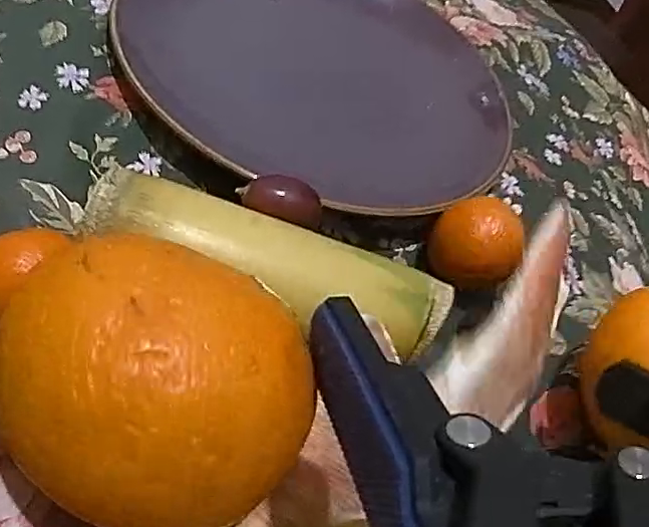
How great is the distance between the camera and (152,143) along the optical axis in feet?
0.722

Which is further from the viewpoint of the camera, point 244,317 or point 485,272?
point 485,272

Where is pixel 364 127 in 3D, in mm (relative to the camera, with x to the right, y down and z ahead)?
(19, -60, 274)

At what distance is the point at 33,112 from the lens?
0.662ft

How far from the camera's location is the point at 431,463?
82mm

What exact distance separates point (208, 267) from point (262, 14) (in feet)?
0.710

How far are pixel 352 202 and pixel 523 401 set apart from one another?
0.340ft

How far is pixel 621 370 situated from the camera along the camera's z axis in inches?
6.90

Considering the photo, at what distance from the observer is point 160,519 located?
0.100m

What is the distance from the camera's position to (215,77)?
0.821 ft

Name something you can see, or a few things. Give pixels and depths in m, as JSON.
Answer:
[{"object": "banana", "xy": [275, 258], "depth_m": 0.177}, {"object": "empty purple plate", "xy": [310, 72], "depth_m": 0.284}, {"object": "dark grape", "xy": [282, 198], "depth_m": 0.197}]

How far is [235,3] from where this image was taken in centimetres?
28.9

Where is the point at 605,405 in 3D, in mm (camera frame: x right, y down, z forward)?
(91, 47, 179)

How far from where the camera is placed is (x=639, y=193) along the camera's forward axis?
1.221 ft

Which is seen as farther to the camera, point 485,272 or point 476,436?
point 485,272

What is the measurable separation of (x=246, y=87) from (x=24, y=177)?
0.352 feet

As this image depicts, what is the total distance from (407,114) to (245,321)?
206mm

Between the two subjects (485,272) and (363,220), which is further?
(363,220)
